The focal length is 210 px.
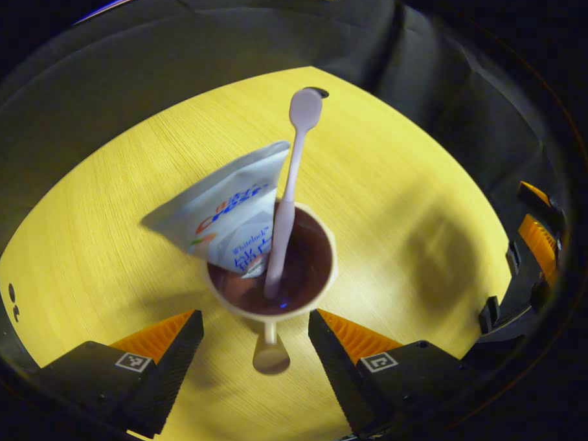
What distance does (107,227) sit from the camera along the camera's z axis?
0.20 m

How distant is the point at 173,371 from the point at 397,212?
0.31m

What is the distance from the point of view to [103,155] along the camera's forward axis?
232 millimetres

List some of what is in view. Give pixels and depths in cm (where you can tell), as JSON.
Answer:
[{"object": "beige cup", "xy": [325, 271]}, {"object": "wooden desk", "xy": [101, 245], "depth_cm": 18.7}, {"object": "white toothbrush", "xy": [289, 200]}, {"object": "white toothpaste tube", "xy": [231, 213]}]

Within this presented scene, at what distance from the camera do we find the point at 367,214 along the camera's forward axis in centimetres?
26.5

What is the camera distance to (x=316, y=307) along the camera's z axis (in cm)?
20.7

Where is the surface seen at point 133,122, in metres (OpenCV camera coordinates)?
(-0.270, -0.204, 0.245)

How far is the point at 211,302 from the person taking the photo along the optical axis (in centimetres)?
19.1

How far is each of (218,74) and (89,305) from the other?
1.602 feet

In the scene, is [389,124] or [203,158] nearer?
[203,158]

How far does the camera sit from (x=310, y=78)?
0.39 m

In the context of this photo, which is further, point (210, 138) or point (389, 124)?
point (389, 124)

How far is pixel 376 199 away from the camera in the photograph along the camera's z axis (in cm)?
27.8

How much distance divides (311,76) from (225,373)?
651 millimetres

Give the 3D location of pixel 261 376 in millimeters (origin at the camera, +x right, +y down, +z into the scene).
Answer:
(-24, 194, 165)

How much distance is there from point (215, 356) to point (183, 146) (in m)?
0.32

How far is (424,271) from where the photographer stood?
24.5 centimetres

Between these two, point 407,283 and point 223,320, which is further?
point 407,283
